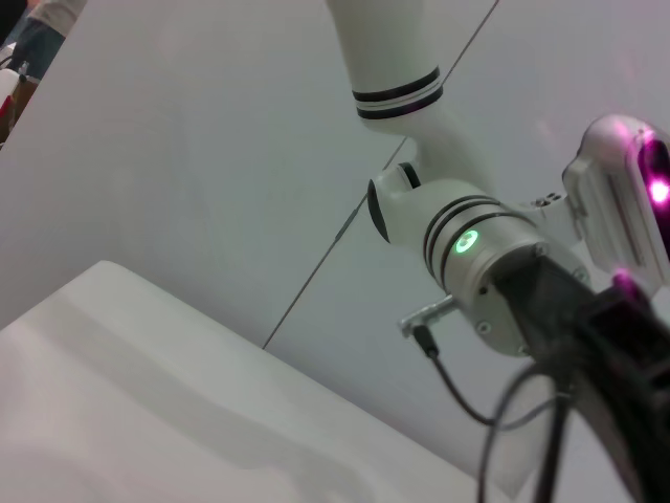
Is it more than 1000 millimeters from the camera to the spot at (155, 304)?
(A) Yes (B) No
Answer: B
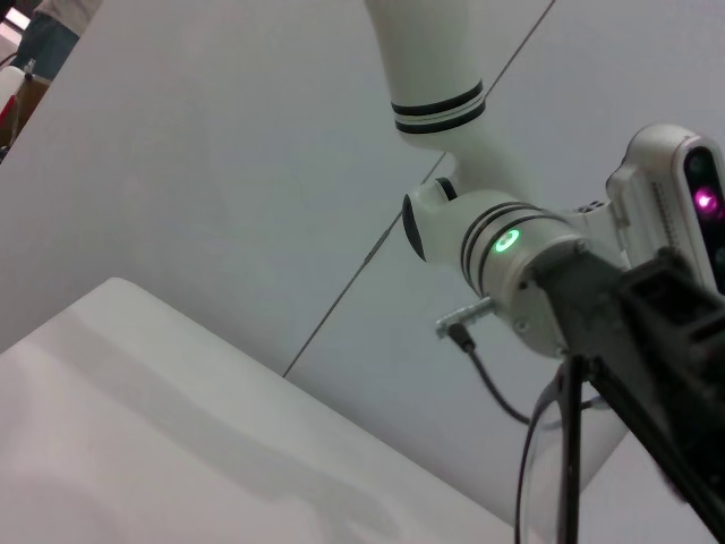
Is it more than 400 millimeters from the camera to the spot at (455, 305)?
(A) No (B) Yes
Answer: B
